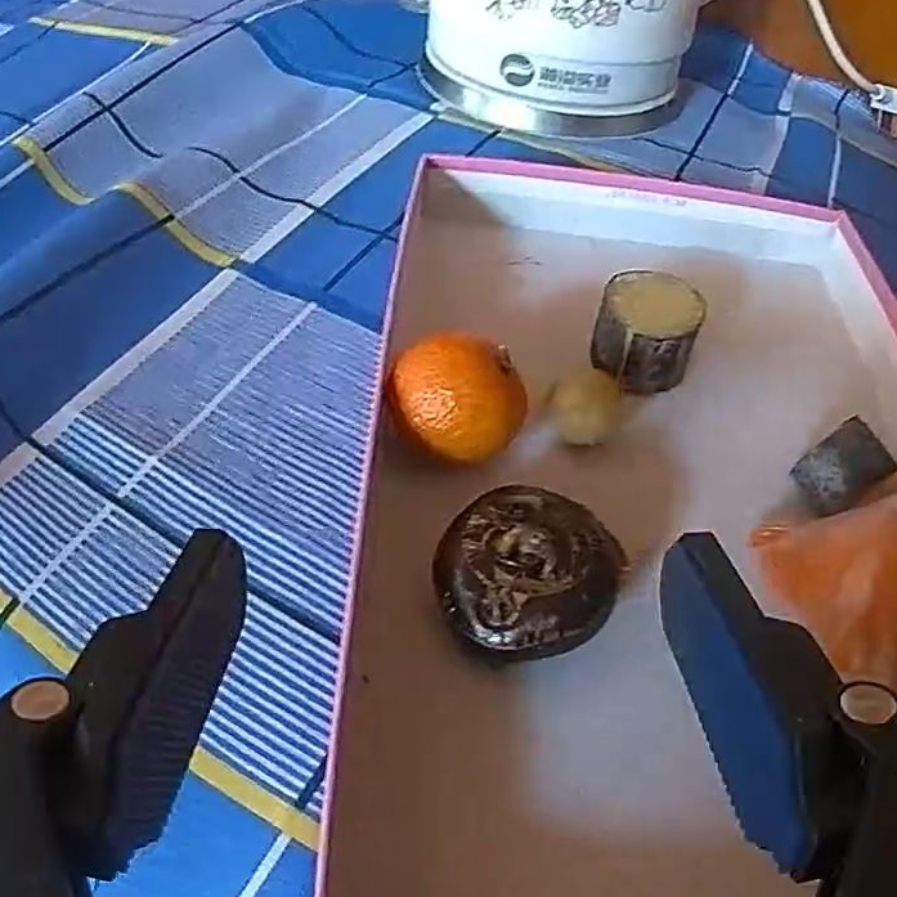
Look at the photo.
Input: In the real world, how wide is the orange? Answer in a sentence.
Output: That'd be about 3.5 centimetres.
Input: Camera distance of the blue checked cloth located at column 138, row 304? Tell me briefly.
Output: Looks like 27.6 centimetres.
